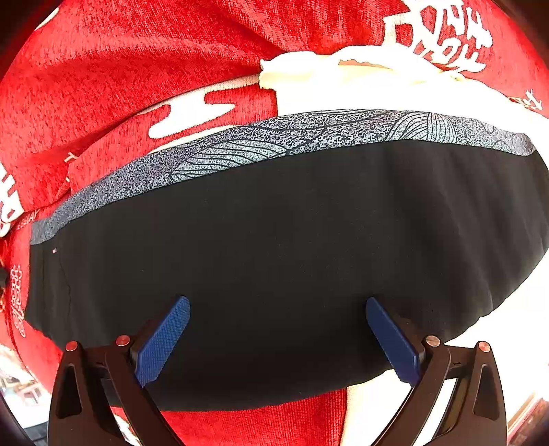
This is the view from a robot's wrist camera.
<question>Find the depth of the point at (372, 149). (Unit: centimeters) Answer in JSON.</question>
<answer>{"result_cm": 12.5}</answer>
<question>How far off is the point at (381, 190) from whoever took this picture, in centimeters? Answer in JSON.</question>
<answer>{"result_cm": 11.9}</answer>
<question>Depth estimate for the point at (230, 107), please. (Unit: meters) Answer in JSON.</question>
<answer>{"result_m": 0.164}</answer>
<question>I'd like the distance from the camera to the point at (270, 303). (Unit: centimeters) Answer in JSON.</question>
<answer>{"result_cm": 10.8}</answer>
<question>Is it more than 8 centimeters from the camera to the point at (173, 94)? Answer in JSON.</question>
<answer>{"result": true}</answer>
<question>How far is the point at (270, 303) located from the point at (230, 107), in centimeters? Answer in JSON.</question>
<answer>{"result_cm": 16.6}</answer>
